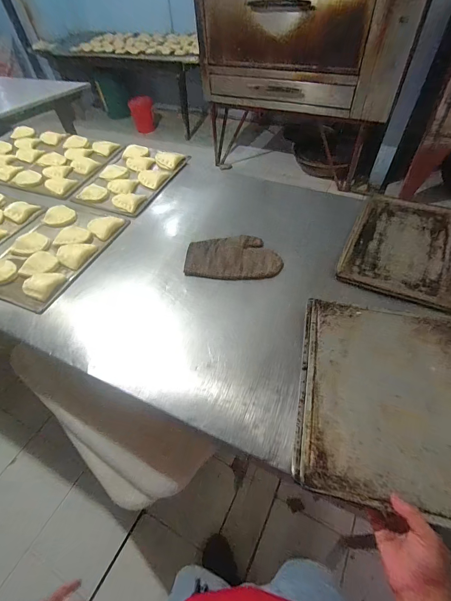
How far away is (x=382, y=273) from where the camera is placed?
34.19 inches

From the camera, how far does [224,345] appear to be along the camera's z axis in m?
0.750

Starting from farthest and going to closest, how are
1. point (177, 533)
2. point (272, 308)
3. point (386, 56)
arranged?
point (386, 56) > point (177, 533) > point (272, 308)

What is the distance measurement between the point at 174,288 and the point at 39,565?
1.228 m

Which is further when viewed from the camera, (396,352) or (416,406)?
(396,352)

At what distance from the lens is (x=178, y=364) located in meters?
0.731

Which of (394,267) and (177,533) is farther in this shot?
(177,533)

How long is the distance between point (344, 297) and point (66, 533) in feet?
4.635

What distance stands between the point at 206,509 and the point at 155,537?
0.726ft

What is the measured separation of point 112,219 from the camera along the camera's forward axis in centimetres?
108.3

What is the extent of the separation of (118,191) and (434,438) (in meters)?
1.262

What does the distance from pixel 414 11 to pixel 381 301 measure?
6.762 feet

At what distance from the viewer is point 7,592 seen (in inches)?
42.94

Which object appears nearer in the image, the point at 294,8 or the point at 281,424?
the point at 281,424

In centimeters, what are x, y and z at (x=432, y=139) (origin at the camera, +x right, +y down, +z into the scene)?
(145.2, -113.4, 207.3)

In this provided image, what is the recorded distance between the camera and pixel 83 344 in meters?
0.785

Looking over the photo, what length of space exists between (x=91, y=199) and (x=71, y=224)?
0.521ft

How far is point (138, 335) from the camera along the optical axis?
796 millimetres

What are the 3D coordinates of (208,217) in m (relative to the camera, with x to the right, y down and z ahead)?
(-0.063, -0.305, 1.087)

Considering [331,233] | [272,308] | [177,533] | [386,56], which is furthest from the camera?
[386,56]

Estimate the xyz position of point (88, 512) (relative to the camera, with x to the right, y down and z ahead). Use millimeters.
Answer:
(-568, 882, 1228)

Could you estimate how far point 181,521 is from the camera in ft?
3.966

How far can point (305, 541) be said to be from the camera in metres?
1.161
